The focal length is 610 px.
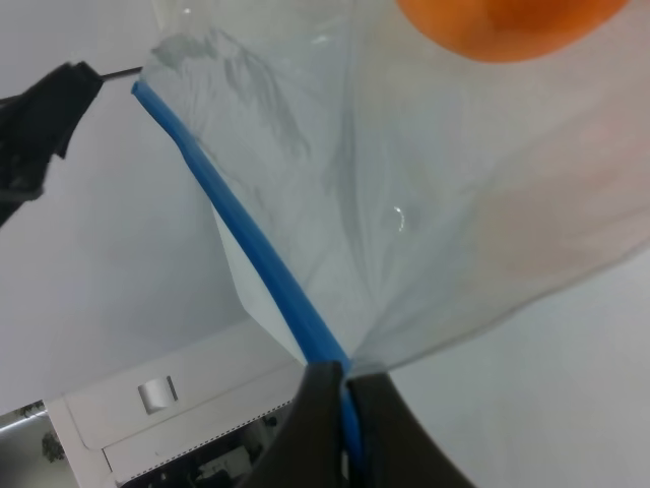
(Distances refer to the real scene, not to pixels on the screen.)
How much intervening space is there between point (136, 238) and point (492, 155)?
0.638 m

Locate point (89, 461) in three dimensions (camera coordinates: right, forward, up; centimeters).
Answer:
(-46.3, 122.8, -42.3)

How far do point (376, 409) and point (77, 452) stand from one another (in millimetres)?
1271

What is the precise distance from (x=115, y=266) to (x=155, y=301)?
8.3cm

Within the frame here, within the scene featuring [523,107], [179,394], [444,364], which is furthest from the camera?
[179,394]

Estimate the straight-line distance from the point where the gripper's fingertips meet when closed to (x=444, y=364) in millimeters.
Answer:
199

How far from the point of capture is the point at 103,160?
72.4cm

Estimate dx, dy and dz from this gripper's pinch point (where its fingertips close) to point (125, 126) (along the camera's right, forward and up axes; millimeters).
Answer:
(-234, 596, 172)

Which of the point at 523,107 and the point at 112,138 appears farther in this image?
the point at 112,138

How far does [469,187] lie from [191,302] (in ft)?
2.261

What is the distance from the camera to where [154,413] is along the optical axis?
123.0 centimetres

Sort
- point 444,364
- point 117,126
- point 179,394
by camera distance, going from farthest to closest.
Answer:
point 179,394 > point 117,126 > point 444,364

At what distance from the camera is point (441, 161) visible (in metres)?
0.252

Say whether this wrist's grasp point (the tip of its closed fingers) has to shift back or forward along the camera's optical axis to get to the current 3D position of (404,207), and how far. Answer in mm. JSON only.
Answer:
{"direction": "forward", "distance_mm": 175}

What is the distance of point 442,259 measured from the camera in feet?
0.915

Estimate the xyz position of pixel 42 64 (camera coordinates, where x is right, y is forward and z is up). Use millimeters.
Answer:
(-295, 650, 193)

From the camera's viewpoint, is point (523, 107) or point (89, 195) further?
point (89, 195)

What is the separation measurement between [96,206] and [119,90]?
0.473ft

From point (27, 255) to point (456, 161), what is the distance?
2.119 ft

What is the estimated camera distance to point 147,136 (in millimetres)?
732

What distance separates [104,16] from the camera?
650 millimetres

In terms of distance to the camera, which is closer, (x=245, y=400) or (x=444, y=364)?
(x=444, y=364)

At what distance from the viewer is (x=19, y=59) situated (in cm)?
63.9

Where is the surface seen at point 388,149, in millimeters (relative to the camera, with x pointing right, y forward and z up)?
(31, 287, 46)

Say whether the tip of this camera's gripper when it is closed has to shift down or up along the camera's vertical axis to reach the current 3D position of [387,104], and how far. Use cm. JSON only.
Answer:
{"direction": "up", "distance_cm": 9.4}

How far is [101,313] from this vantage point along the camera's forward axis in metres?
0.823

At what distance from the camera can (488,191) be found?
0.238 meters
